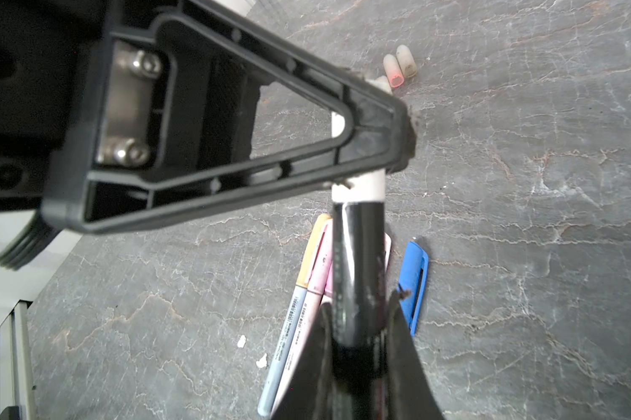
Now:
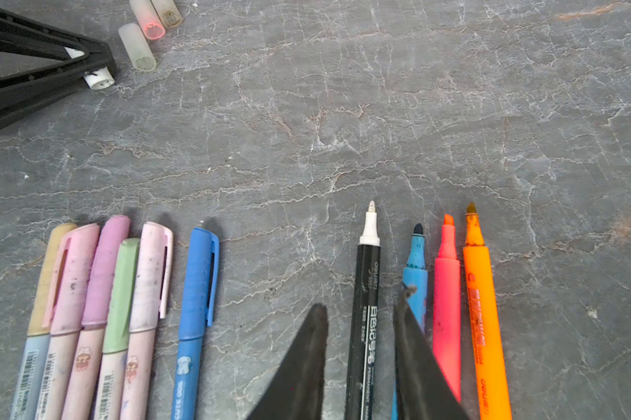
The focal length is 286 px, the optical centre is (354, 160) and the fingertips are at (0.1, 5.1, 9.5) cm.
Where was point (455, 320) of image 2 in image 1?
out of view
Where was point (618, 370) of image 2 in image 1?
out of view
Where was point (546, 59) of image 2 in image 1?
out of view
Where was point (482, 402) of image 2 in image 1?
out of view
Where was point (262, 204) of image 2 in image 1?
[471, 237]
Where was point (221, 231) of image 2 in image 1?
[430, 252]
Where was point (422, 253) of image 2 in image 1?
out of view
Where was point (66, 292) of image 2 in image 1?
[319, 263]
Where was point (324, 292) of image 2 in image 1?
[537, 357]
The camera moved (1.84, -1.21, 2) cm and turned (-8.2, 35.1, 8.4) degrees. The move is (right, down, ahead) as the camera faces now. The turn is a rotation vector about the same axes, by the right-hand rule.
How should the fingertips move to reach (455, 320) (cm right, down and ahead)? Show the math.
Same point in image 1: out of view, so can't triangulate
Depth ≈ 16.1 cm
Right of the camera ≈ 5.7 cm
Down from the camera ≈ 8.4 cm
From the fingertips = (right, down, depth) - fingertips = (5.7, 8.4, 16.1) - (0.1, 5.1, 9.5) = (5.6, 3.3, 6.6) cm
Between the fingers? no
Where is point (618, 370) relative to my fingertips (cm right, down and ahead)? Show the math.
Same point in image 1: out of view, so can't triangulate
Depth ≈ 16.5 cm
Right of the camera ≈ 15.3 cm
Down from the camera ≈ 11.4 cm
From the fingertips = (right, down, depth) - fingertips = (15.3, 11.4, 16.5) - (0.1, 5.1, 9.5) = (15.2, 6.3, 7.0) cm
Between the fingers? no
